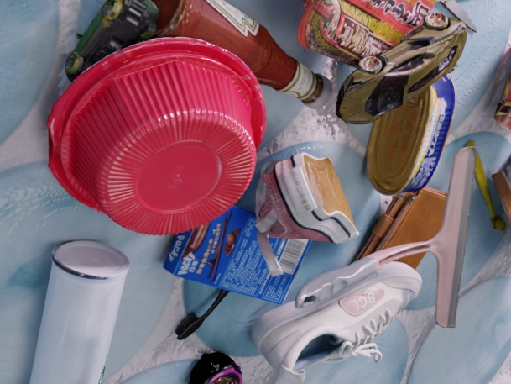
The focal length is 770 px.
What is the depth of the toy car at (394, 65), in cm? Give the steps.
Edge pixels: (336, 115), (466, 25)
Real size parallel to the image plane ≈ 15.2 cm
Size in the image = √((466 - 336)² + (115 - 25)²) = 158 px
Depth = focal length × real size / size in the image = 770 × 15.2 / 158 = 74.1 cm
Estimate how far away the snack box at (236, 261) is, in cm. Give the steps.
Edge pixels: (175, 235), (290, 285)
Real size parallel to the image plane ≈ 13.1 cm
Size in the image = √((290 - 175)² + (285 - 235)²) = 125 px
Depth = focal length × real size / size in the image = 770 × 13.1 / 125 = 80.7 cm
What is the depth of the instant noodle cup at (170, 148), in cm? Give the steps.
Edge pixels: (47, 128), (265, 128)
Real size parallel to the image plane ≈ 18.4 cm
Size in the image = 265 - 47 = 218 px
Depth = focal length × real size / size in the image = 770 × 18.4 / 218 = 65.0 cm
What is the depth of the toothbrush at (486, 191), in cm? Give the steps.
Edge pixels: (467, 141), (501, 231)
Real size parallel to the image plane ≈ 13.2 cm
Size in the image = √((501 - 467)² + (231 - 141)²) = 96 px
Depth = focal length × real size / size in the image = 770 × 13.2 / 96 = 105.9 cm
